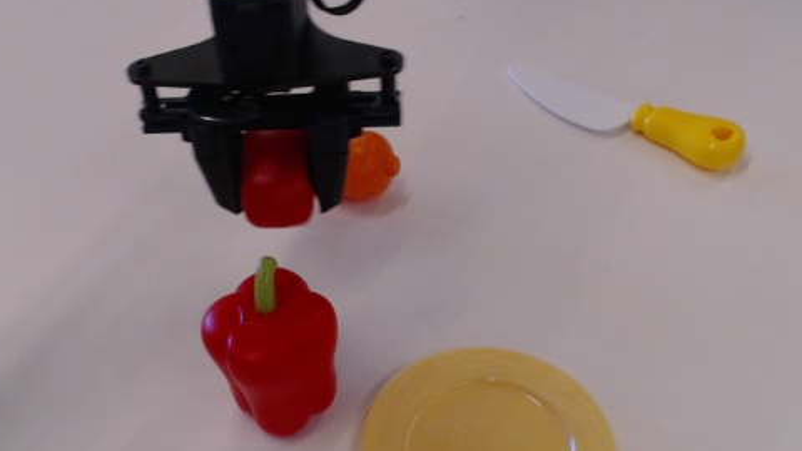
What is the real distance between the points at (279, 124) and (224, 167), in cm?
2.8
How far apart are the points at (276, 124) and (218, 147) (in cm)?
2.4
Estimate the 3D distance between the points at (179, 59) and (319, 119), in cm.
5.8
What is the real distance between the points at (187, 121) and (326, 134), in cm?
5.3
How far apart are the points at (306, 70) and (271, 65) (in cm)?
1.5
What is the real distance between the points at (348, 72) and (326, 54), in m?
0.014
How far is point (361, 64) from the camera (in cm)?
37.5
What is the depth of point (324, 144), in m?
0.387
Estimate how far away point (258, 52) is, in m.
0.361
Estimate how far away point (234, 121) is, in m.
0.394
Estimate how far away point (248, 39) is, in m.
0.357
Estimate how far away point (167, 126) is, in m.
0.398
